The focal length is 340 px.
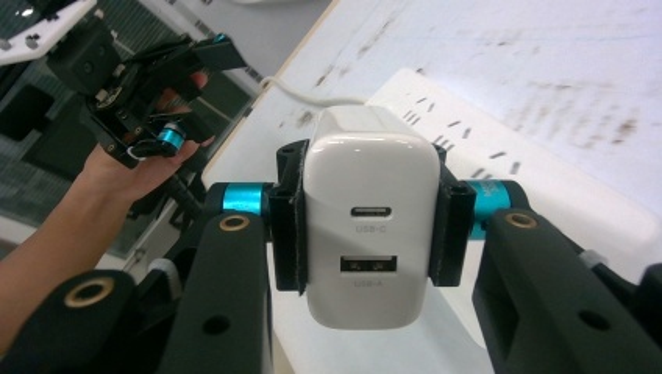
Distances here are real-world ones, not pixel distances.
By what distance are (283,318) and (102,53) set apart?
25.5 centimetres

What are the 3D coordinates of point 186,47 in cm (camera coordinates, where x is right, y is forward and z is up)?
(-11.6, 27.1, 11.2)

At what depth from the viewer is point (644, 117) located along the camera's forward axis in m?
0.18

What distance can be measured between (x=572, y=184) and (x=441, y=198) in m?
0.11

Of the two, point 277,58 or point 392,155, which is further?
point 277,58

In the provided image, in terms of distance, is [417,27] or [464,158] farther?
[417,27]

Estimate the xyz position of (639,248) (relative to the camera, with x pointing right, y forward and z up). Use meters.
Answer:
(0.117, 0.128, -0.024)

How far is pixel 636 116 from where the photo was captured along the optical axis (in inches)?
7.02

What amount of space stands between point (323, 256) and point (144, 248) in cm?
310.4

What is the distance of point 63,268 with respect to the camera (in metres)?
0.33

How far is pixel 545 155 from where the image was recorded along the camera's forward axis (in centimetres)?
16.9

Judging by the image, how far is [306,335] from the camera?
251mm

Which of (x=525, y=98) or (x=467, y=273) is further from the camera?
(x=525, y=98)

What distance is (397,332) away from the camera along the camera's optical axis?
0.675 ft

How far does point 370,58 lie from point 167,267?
0.38 meters

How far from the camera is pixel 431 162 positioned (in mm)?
82

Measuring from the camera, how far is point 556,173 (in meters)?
0.16

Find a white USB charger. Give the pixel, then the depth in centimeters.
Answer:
[369, 214], 8.6 centimeters
